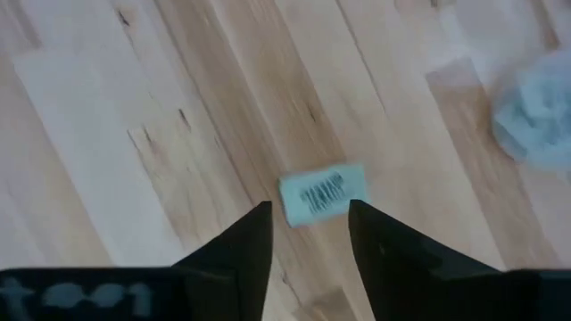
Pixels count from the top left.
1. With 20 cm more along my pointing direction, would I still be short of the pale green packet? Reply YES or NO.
NO.
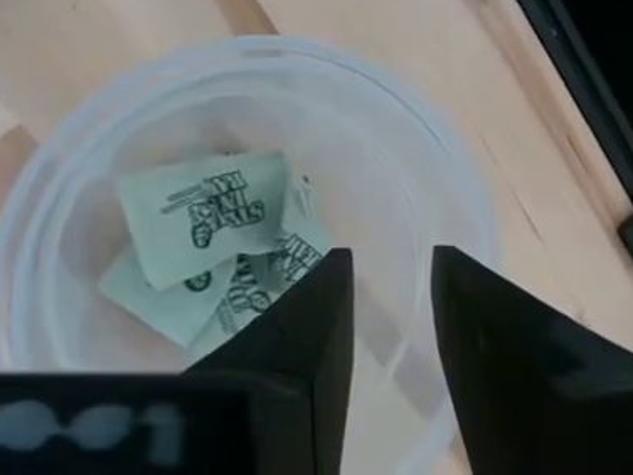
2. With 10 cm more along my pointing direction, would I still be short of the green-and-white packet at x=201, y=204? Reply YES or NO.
NO.
